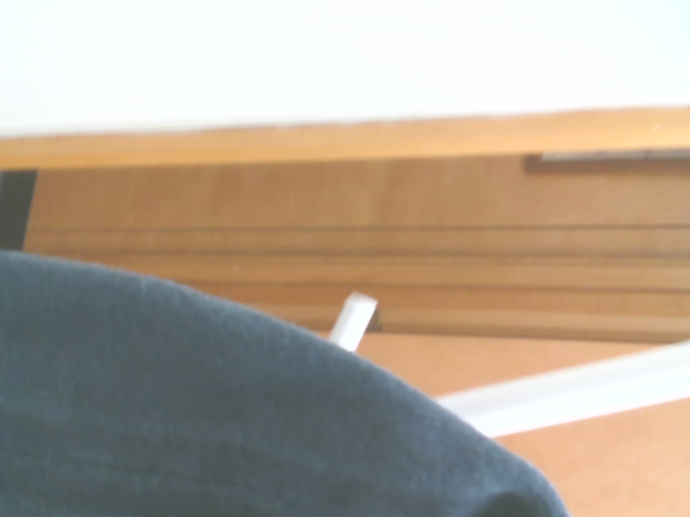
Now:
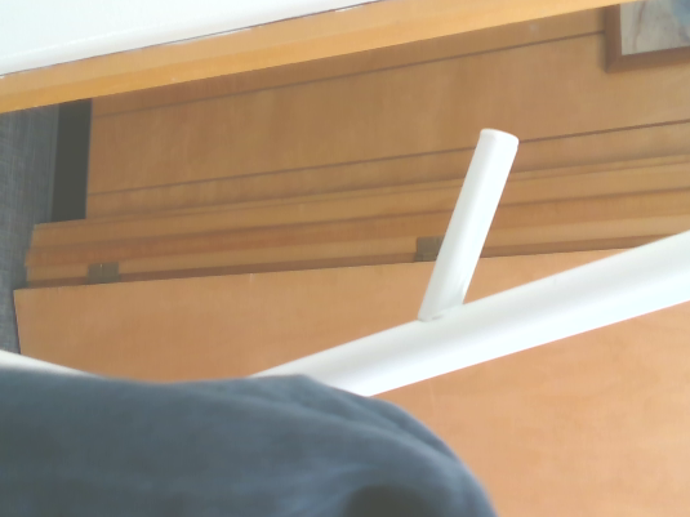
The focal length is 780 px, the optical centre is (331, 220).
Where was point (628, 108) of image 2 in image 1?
[543, 210]
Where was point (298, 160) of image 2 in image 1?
[238, 220]
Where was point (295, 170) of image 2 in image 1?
[234, 230]
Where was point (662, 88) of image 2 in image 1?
[574, 194]
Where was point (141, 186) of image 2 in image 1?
[82, 228]
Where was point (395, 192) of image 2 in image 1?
[326, 262]
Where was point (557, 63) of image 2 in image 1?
[485, 160]
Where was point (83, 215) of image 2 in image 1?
[20, 250]
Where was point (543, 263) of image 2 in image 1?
[454, 344]
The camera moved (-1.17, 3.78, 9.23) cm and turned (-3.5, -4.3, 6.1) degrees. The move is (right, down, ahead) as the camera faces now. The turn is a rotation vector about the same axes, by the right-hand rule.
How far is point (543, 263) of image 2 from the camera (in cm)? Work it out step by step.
Same point in image 1: (454, 344)
Lens distortion: small
Corrected for the turn = (454, 344) rotated by (3.5, 4.3, -6.1) degrees = (524, 280)
Shift in x = 524 - 543 = -19 px
Pixels from centre = 524 - 331 = 193 px
Depth = (focal length * move right - pixels from centre * move ahead) / shift = (780 * (-1.17) - 193 * 9.23) / (-19) = (-912.6 - 1781.39) / (-19) = -2693.99 / (-19) = 141.8 cm
